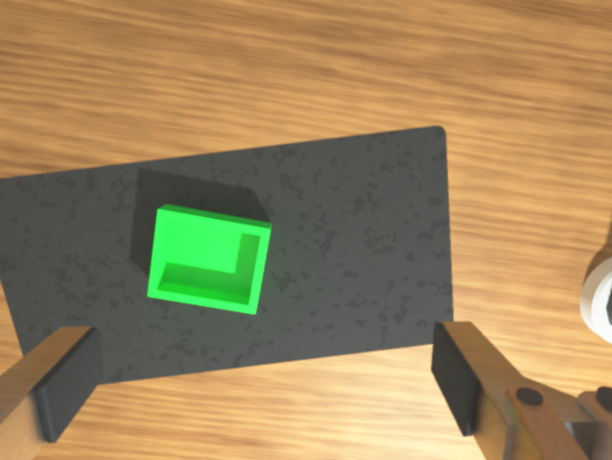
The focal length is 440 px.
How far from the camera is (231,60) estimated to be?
36.4 centimetres

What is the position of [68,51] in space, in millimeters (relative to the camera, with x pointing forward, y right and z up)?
(359, -196, 147)

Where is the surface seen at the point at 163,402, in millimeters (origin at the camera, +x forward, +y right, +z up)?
(436, -143, -173)

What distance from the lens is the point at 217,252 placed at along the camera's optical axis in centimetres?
39.8

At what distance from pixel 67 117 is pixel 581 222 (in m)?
0.469

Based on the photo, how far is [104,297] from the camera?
0.408 meters

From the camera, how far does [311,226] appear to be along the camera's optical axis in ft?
1.306

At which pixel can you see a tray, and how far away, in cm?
(208, 258), 39.9 cm

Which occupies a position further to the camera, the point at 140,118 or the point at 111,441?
the point at 111,441

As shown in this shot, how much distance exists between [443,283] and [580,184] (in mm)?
152

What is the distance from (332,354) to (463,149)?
0.229 metres

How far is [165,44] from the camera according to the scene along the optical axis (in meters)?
0.360

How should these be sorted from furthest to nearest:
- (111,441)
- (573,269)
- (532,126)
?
(111,441), (573,269), (532,126)

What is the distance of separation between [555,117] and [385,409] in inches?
12.62

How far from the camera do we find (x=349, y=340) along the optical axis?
426mm

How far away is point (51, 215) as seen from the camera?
38.9cm

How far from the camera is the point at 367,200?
394 millimetres

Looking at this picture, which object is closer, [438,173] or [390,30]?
[390,30]
